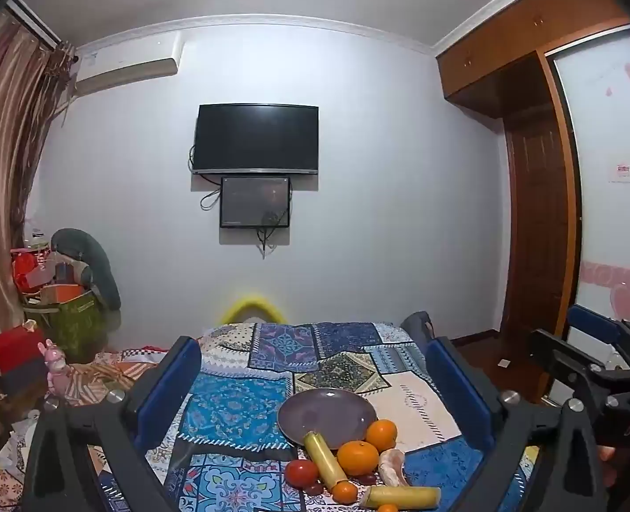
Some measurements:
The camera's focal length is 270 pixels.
- How far does the camera sit from the surface at (440, 155)? Measure in meters. Just the number.
= 1.75
- What distance is the surface at (294, 93) from the camera at? Measure in meters. Just the number.
= 1.50
- Looking at this photo, what's the depth of the surface at (404, 471)? Measure in meters. Just the number.
= 0.32
- Tell me the distance from the viewpoint to the surface at (452, 294). Measure in meters. Just the number.
= 1.89
- Am I right that the surface at (457, 168) is closer to the camera than the surface at (210, 240), or not?
= nope
